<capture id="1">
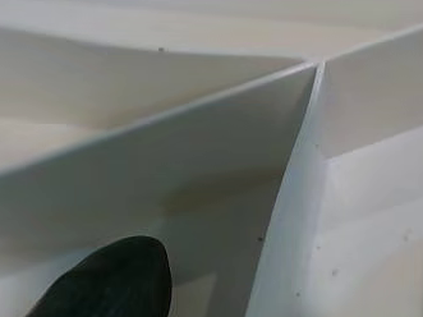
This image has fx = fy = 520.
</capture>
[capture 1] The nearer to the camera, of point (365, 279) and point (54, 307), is point (54, 307).
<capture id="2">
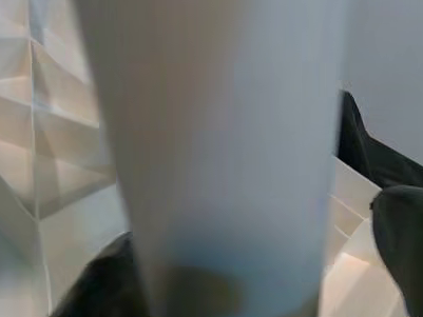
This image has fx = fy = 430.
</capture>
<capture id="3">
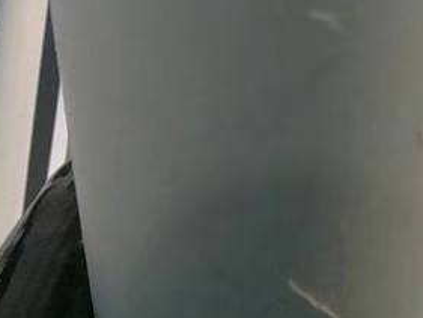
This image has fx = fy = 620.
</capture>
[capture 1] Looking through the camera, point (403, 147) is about 11.8 centimetres away.
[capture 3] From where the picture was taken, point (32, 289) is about 6.2 centimetres away.
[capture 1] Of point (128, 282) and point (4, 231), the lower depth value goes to point (128, 282).
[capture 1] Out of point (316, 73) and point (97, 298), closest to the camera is point (97, 298).
